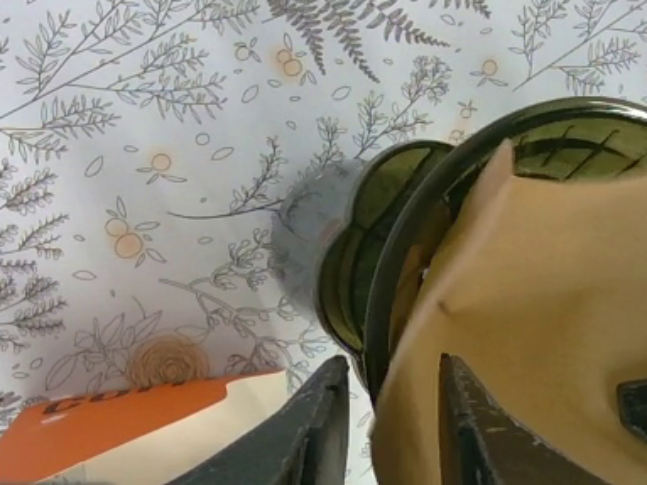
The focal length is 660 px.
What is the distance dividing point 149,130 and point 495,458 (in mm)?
274

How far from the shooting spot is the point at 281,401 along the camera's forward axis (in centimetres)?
34.9

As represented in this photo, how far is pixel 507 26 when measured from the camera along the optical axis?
355 mm

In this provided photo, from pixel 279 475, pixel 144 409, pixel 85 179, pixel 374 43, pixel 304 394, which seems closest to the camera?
pixel 279 475

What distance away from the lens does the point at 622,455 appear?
160 millimetres

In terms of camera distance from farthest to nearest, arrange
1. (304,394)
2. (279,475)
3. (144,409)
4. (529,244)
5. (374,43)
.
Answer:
(374,43), (144,409), (529,244), (304,394), (279,475)

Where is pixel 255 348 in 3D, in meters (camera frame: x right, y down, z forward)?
(-0.034, 0.055, 0.344)

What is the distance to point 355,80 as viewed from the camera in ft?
1.121

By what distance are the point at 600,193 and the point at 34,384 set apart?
0.276 m

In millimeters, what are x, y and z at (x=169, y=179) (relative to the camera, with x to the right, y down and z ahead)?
(-72, -29, 328)

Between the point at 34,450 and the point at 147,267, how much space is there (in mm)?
107

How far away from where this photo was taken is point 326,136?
1.120 ft

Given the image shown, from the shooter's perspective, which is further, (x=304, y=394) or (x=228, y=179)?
(x=228, y=179)

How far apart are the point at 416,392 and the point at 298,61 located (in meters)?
0.227

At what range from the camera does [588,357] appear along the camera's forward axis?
169 mm

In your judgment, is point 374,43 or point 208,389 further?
point 374,43

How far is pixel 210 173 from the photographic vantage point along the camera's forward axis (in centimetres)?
33.2

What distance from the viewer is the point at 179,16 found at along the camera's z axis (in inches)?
12.70

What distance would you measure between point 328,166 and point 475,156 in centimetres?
17.8

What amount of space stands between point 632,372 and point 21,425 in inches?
9.80

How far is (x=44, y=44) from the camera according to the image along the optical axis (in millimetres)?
313

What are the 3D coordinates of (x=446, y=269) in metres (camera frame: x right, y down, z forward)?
(0.029, 0.006, 0.156)

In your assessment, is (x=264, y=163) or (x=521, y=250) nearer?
(x=521, y=250)
